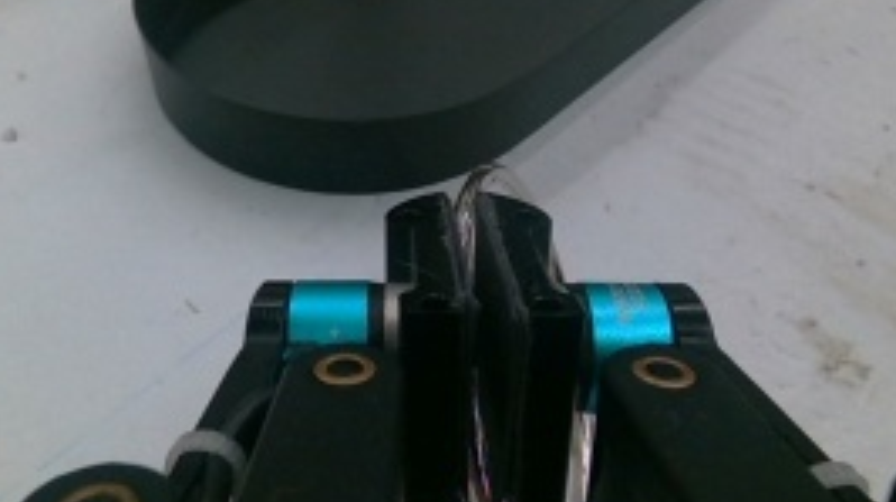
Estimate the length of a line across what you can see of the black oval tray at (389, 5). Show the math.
Actual size ≈ 19.9 cm
Edge pixels: (139, 18), (675, 18)
Apparent size = 675 − 139 = 536 px
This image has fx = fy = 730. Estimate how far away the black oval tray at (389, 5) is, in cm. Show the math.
Depth = focal length × actual size / apparent size = 730 × 19.9 / 536 = 27.1 cm
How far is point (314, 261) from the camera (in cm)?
21.2
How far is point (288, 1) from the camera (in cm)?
29.6
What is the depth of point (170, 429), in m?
0.178
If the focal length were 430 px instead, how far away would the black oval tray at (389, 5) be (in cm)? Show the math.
Depth = focal length × actual size / apparent size = 430 × 19.9 / 536 = 16.0 cm
